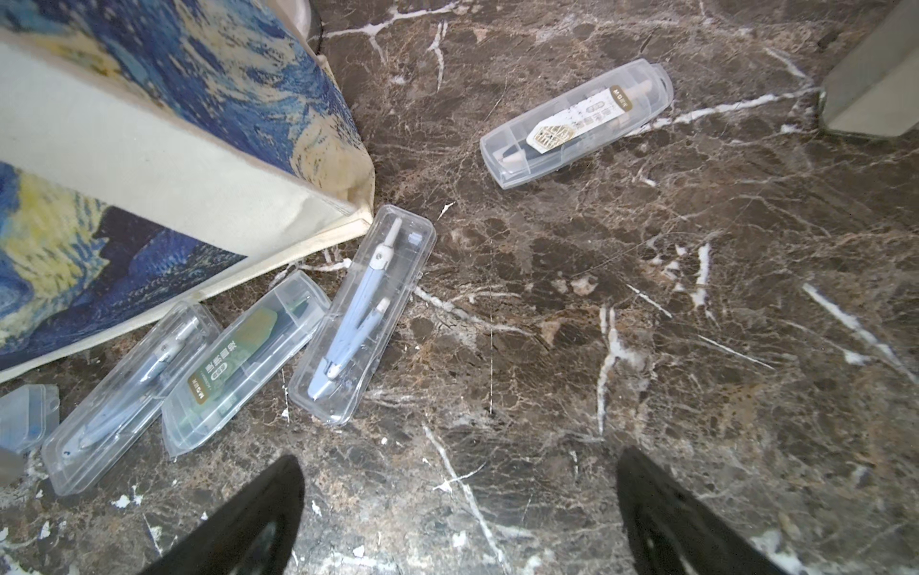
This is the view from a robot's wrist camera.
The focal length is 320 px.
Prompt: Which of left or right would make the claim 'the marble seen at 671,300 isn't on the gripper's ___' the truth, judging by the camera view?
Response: left

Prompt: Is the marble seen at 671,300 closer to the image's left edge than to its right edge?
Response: no

